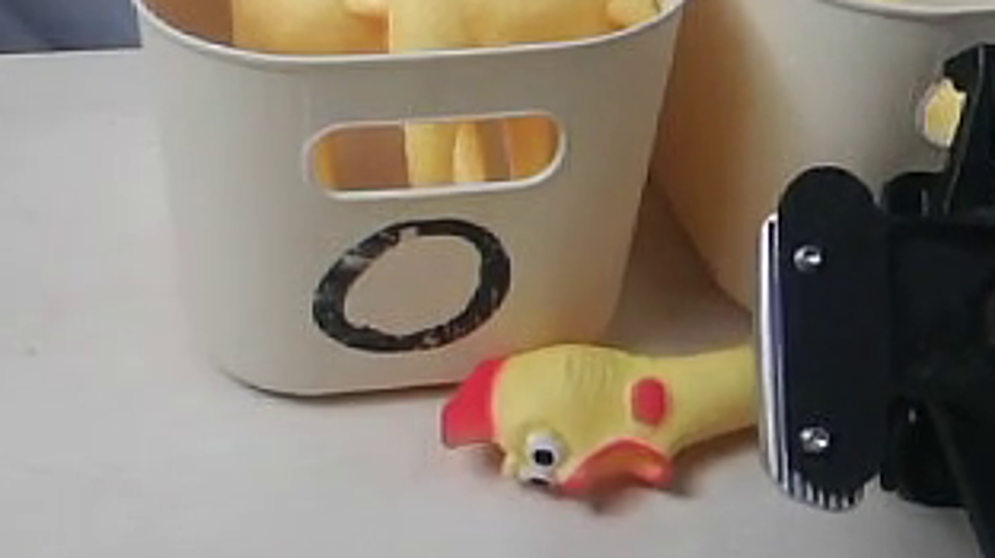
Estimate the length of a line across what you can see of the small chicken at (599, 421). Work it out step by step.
Real span ≈ 4.6 cm
Endpoints: (599, 345), (599, 489)
Apparent span = 489 − 345 = 144 px
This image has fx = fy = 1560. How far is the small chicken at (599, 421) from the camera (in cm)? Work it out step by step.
Depth = focal length × real span / apparent span = 1560 × 4.6 / 144 = 49.8 cm
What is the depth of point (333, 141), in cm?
47.8
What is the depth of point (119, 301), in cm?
58.5
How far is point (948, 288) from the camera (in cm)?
37.4
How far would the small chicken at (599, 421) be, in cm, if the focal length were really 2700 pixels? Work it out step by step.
Depth = focal length × real span / apparent span = 2700 × 4.6 / 144 = 86.2 cm
